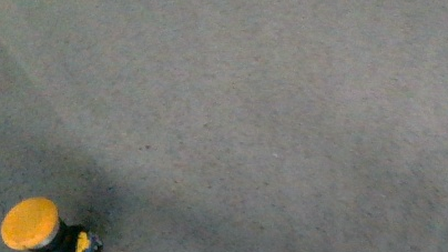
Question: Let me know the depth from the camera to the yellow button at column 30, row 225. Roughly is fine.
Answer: Roughly 29 cm from the viewpoint.

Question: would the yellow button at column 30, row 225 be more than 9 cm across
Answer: no

